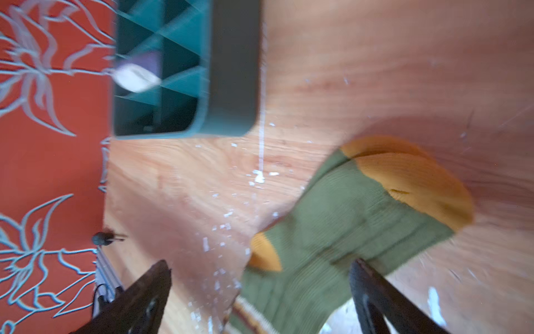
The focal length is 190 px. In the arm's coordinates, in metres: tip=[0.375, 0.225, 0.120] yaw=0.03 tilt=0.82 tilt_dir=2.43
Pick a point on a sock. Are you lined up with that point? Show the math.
Sock: pixel (382, 203)
Spot straight below the gripper: (322, 225)
Offset right in the picture ~ 0.047 m
Offset up in the picture ~ 0.023 m
Picture right, in the arm's axes = (cos(yaw), sin(yaw)) = (cos(0.03), sin(0.03)) = (1.000, 0.030)
Picture up, in the arm's axes = (-sin(yaw), cos(yaw)) = (-0.030, 1.000)
Move = offset right * picture right + offset up * picture up = 0.047 * (1.000, 0.030) + 0.023 * (-0.030, 1.000) = (0.046, 0.024) m
Target = tip + move = (0.375, 0.225) + (0.046, 0.024) = (0.421, 0.249) m
Distance to move = sqrt(0.046**2 + 0.024**2) = 0.052 m
Lined up (within 0.02 m)? 0.052 >= 0.02, so no
